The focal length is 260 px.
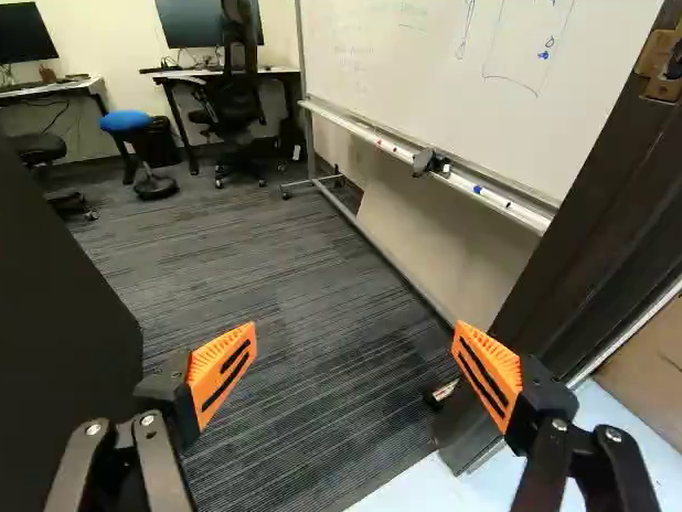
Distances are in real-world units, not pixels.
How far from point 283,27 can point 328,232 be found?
2361 mm

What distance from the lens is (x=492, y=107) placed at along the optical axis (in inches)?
27.29

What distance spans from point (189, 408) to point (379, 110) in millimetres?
1260

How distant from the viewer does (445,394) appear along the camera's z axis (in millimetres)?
845

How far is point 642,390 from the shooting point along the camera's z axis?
817 mm

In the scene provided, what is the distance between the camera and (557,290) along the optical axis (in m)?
0.363

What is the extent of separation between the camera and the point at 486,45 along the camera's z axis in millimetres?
669

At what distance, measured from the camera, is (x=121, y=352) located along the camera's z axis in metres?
0.938

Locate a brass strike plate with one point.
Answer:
(665, 63)

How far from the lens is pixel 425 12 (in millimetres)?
813

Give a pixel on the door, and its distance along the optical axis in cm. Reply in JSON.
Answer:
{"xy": [53, 324], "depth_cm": 63.5}

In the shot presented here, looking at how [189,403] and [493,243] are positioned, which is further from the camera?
[493,243]

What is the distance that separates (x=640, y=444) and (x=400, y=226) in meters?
1.229

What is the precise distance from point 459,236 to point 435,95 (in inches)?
20.54

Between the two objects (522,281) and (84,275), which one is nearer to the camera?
(522,281)

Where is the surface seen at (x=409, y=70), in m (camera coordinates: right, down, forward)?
(0.238, -0.642, 0.928)

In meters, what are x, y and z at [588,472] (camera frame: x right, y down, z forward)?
(0.097, 0.085, 0.092)

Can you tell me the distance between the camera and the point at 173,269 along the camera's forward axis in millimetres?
1524
